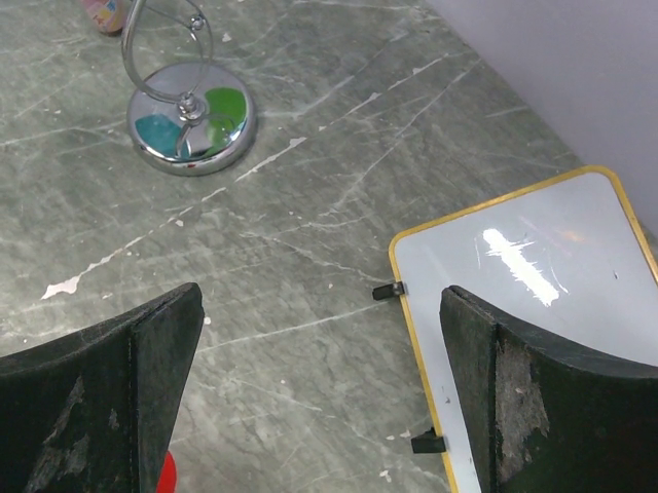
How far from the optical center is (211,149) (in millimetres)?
451

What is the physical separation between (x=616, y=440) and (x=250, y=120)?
0.464 m

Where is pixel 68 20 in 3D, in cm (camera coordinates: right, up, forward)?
(-34.1, 28.5, 50.9)

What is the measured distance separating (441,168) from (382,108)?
0.351 ft

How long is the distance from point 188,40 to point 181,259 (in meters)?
0.292

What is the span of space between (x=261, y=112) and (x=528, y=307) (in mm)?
365

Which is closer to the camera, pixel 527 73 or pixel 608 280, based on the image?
pixel 608 280

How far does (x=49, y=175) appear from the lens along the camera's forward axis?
1.454ft

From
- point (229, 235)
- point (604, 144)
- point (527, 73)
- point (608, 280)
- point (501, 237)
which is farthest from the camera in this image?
point (527, 73)

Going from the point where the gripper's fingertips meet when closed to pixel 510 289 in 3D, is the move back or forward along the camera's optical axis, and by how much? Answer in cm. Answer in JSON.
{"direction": "forward", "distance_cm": 21.2}

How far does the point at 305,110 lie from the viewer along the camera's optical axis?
19.56 inches

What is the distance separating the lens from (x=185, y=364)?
13.1 centimetres

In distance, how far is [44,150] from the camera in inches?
17.77

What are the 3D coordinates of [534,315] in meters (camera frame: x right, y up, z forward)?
(0.172, -0.063, 0.350)

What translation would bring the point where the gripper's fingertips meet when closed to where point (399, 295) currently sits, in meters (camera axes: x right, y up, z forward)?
(0.066, -0.035, 0.258)

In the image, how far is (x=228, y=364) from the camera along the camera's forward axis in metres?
0.399

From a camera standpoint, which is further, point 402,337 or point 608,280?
point 402,337

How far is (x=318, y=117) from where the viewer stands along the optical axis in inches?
19.49

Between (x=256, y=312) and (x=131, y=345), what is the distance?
1.077 feet

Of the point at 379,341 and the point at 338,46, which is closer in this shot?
the point at 379,341

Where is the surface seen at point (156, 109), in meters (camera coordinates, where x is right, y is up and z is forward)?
(-0.205, 0.153, 0.458)

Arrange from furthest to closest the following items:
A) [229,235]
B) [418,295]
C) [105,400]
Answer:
[229,235], [418,295], [105,400]

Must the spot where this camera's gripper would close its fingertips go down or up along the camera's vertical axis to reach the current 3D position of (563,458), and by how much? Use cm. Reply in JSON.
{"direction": "down", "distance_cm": 2.3}

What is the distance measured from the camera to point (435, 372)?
38.1cm

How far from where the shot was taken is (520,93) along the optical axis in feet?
1.741

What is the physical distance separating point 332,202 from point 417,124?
0.153 m

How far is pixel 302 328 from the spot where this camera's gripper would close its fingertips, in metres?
0.278
